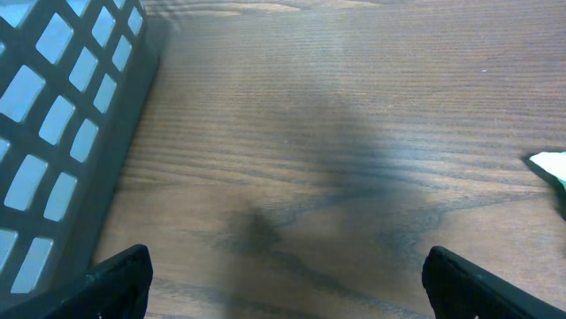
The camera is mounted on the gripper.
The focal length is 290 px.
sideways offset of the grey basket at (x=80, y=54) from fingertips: 11.7 cm to the left
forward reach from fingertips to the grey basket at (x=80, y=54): 10.2 cm
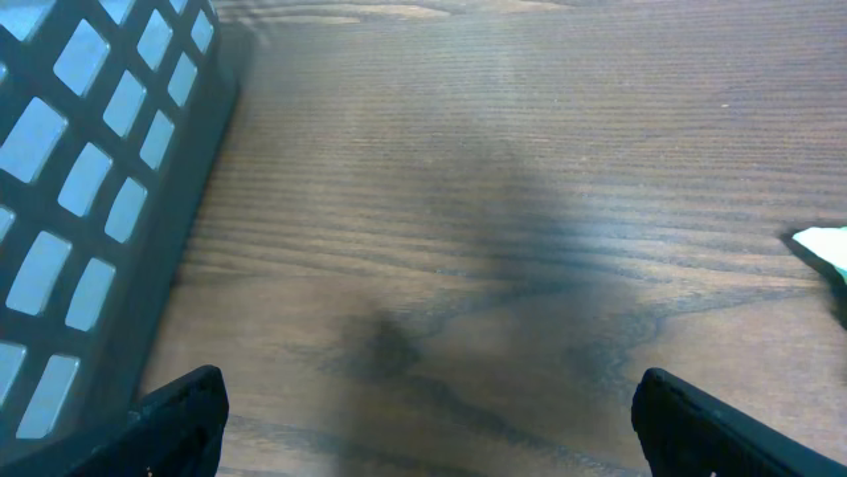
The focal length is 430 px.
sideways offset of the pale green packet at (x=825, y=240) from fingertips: 16.5 cm to the right
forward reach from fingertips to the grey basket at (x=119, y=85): 10.1 cm
